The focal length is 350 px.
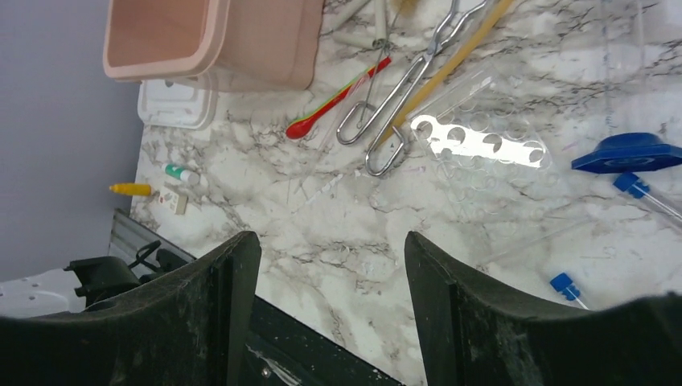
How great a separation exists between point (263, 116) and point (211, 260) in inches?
14.20

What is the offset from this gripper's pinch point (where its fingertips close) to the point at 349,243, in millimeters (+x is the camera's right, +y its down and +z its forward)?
(12, 30, 207)

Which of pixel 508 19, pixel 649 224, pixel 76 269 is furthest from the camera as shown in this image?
pixel 76 269

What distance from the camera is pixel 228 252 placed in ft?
0.376

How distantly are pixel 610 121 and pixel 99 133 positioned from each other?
73.5 cm

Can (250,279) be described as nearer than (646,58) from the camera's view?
Yes

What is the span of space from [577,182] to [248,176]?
356mm

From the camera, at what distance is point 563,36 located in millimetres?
254

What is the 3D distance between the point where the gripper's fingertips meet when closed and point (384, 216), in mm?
191

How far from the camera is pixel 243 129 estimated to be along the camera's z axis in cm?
46.4

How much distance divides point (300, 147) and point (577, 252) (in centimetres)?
28.3

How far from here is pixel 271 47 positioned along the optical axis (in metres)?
0.326

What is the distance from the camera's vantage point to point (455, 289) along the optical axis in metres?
0.085

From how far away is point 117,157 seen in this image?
0.656m

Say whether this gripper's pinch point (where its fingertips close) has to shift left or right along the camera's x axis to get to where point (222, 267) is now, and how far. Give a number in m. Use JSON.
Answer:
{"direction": "left", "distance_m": 0.031}

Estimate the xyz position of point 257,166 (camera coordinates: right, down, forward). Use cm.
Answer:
(-10.8, -3.6, 44.4)

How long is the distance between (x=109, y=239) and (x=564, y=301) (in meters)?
0.759

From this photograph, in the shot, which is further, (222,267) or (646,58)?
(646,58)

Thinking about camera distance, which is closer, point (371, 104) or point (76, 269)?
point (371, 104)

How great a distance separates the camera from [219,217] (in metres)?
0.486

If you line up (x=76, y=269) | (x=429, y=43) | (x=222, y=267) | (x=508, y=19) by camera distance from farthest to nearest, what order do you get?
(x=76, y=269) → (x=429, y=43) → (x=508, y=19) → (x=222, y=267)

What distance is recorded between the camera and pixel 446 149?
30.2cm

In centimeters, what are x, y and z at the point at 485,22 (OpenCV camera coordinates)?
(11.5, -13.9, 27.9)

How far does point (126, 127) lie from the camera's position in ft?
2.154

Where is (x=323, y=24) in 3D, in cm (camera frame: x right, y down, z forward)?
(-2.1, -19.1, 38.8)

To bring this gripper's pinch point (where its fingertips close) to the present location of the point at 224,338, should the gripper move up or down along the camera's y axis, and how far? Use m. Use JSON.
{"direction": "down", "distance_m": 0.025}

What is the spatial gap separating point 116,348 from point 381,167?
11.65 inches
